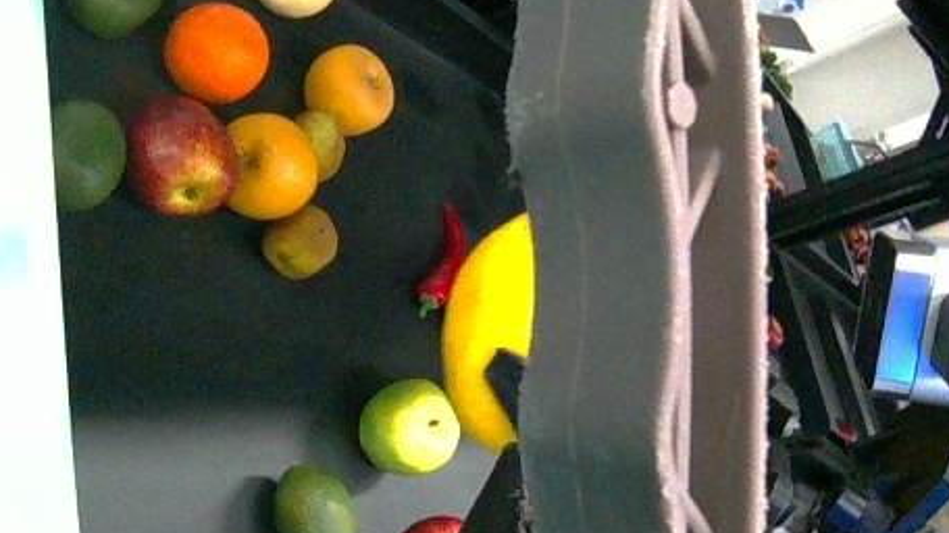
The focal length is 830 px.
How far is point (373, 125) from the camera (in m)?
0.79
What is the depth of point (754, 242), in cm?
6.1
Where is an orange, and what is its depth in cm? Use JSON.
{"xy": [217, 48], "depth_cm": 62.2}
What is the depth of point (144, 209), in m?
0.58
